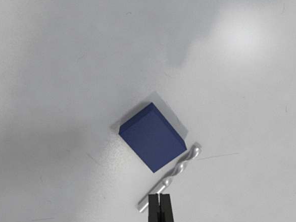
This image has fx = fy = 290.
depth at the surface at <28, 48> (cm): 25.5
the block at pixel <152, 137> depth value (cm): 26.2
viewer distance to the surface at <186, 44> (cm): 25.7
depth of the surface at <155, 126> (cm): 25.9
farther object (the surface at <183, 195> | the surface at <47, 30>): surface at <183, 195>
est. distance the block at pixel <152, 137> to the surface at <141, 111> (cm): 2.7
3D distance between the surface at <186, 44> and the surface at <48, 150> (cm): 16.8
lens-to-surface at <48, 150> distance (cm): 28.8
